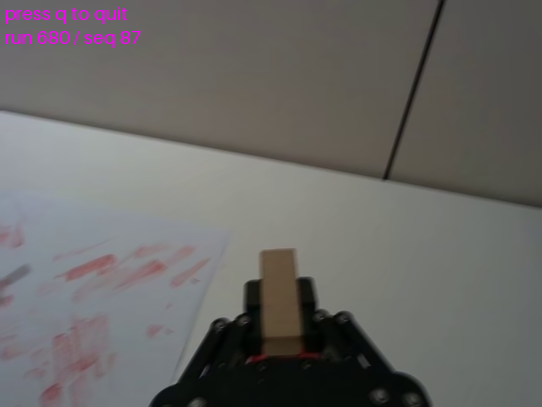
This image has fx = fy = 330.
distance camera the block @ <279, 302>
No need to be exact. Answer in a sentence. Its depth is about 150 mm.
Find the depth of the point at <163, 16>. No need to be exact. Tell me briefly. Looks like 334 mm.
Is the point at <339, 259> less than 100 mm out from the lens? No
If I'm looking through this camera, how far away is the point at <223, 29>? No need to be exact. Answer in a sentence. The point at <223, 29> sits about 327 mm away.
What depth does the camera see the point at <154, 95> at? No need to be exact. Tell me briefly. 415 mm, roughly.
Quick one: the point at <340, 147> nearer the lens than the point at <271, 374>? No
